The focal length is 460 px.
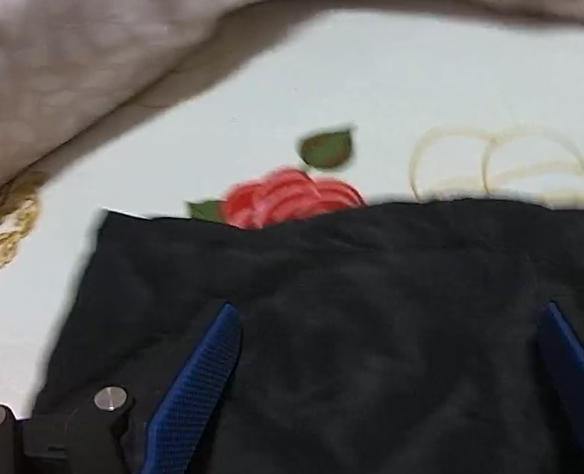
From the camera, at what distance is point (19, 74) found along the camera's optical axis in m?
0.223

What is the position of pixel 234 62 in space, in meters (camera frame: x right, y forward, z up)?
(-0.049, 0.337, 0.133)

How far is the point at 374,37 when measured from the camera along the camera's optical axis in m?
0.346

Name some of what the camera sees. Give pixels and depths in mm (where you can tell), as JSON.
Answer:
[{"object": "black padded jacket", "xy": [468, 300]}, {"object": "rose-printed bed sheet", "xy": [394, 86], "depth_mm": 310}]

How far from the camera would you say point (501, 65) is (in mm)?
320

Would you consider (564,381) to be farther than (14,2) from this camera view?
No

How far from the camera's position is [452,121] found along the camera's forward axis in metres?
0.287

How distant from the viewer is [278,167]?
275 millimetres

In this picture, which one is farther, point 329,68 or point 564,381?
point 329,68

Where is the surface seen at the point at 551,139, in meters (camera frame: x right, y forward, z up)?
(0.177, 0.273, 0.065)

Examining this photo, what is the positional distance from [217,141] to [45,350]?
168 millimetres

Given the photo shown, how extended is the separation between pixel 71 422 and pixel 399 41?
13.95 inches

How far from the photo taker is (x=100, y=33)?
0.796 ft

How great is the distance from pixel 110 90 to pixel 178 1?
0.245 ft

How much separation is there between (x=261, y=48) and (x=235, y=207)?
156mm

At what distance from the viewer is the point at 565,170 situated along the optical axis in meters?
0.258

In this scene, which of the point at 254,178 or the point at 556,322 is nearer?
the point at 556,322

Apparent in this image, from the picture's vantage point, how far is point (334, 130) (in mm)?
289
